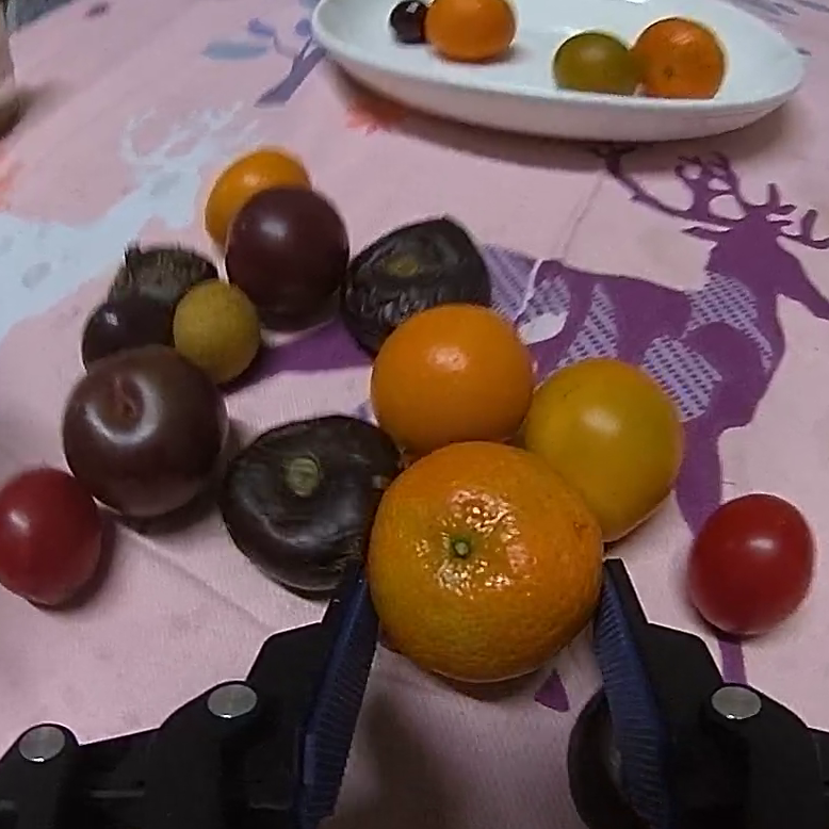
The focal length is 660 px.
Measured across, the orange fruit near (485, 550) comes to 4.1 centimeters.
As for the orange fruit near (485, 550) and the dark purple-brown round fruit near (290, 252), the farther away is the dark purple-brown round fruit.
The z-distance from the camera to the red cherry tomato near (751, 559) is 12.1 centimeters.
